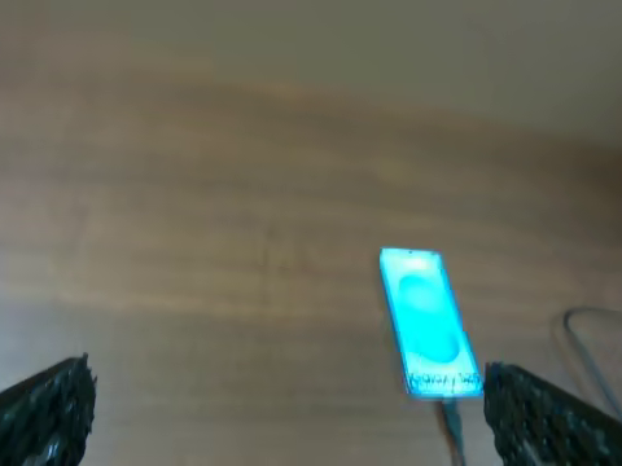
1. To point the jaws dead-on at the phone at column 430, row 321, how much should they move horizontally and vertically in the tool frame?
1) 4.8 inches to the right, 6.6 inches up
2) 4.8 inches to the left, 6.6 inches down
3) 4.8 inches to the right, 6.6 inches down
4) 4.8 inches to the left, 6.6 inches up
3
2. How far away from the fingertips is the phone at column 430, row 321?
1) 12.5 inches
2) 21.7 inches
1
